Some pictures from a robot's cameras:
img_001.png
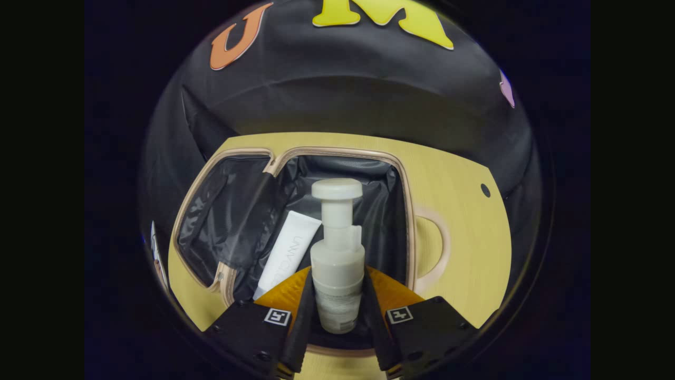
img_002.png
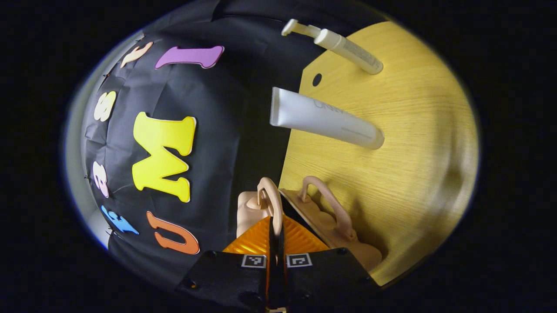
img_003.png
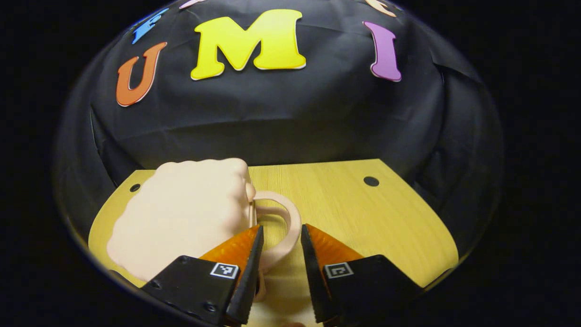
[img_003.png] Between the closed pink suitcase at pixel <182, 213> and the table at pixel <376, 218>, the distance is 38 centimetres.
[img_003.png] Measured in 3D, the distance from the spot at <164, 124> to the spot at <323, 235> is 58 centimetres.
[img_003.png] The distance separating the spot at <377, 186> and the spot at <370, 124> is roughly 24 centimetres.
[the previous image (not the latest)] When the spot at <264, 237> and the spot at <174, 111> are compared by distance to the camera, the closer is the spot at <264, 237>.
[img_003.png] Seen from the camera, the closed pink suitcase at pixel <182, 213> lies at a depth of 11 centimetres.
